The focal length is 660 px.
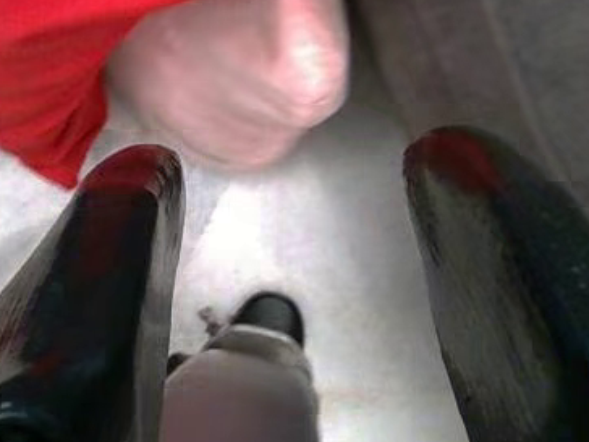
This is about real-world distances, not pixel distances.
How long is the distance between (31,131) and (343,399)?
35.7cm

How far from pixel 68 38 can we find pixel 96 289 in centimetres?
23.8

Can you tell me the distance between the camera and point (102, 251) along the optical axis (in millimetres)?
65

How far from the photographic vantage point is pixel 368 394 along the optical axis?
1.986 feet

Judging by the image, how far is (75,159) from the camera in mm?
576

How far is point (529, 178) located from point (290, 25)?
22.2 cm

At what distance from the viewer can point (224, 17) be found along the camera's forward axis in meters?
0.303

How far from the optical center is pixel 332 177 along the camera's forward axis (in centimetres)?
60.5

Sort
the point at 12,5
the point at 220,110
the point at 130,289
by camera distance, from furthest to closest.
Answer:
the point at 220,110 > the point at 12,5 > the point at 130,289

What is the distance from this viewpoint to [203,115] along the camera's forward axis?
374mm

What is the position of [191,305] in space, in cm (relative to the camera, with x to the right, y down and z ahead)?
(-9.7, 7.7, 60.4)

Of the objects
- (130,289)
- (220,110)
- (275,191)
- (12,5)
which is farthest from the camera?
(275,191)

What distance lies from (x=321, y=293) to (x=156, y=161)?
525 millimetres

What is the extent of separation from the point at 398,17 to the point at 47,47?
0.512 feet

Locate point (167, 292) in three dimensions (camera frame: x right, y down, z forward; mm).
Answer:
(-16, 9, 81)

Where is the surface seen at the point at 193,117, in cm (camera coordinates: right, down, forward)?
(-6.1, -6.2, 38.4)

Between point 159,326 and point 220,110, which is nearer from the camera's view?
point 159,326

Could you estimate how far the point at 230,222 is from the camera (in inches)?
23.82

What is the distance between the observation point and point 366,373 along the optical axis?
0.605m

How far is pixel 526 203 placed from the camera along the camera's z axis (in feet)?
0.244

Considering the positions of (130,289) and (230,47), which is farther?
(230,47)

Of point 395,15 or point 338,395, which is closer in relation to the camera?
point 395,15

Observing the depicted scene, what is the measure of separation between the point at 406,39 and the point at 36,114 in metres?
0.232
